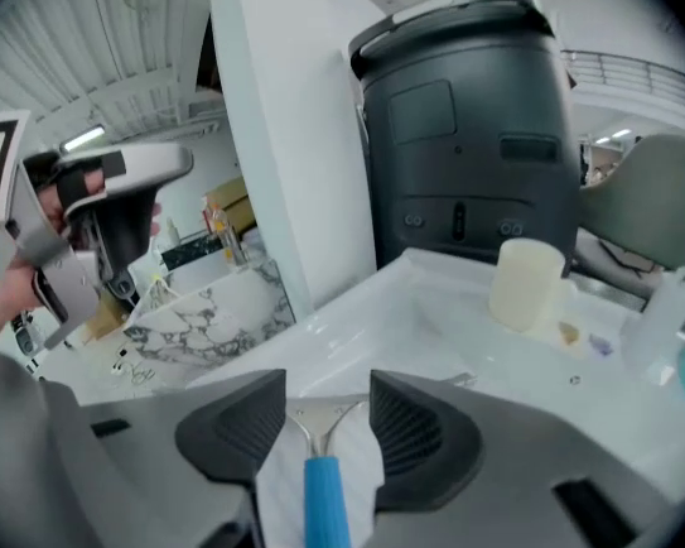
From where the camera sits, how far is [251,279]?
481mm

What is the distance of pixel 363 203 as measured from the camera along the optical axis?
1.539ft

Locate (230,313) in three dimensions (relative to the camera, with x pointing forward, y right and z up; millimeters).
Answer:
(460, -304, -108)

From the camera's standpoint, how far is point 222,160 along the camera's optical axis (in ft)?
9.21

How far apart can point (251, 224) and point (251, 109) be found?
1.35m

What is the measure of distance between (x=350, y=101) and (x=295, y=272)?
0.43 meters

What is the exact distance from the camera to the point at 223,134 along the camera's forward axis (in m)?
2.66

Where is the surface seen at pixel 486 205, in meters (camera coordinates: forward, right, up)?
(0.340, 0.302, 0.144)

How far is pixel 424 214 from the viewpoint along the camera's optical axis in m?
0.45

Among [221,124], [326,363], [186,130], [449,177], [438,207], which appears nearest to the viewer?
[326,363]

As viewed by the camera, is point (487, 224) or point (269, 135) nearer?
point (269, 135)

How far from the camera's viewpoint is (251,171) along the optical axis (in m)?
0.39

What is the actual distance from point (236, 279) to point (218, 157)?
3.69 m

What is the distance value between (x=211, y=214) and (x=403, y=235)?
1.32m

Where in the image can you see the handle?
(326,499)

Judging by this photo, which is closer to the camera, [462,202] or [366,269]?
[462,202]

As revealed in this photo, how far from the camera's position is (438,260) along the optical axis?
1.147 feet

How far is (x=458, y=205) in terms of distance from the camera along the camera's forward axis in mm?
380
